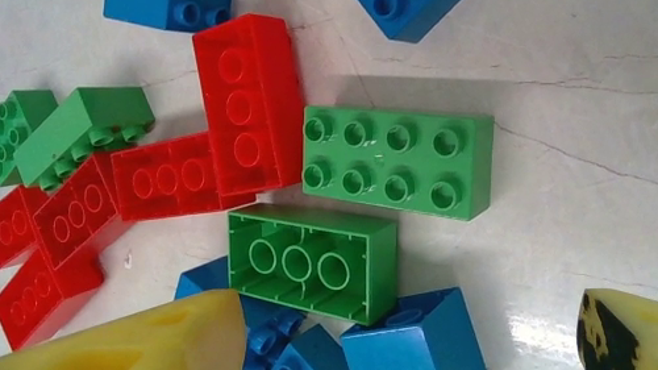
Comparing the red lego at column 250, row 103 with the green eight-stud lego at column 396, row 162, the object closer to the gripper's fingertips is the green eight-stud lego.
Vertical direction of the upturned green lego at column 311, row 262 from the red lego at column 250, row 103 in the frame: down
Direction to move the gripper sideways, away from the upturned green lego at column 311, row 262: right.
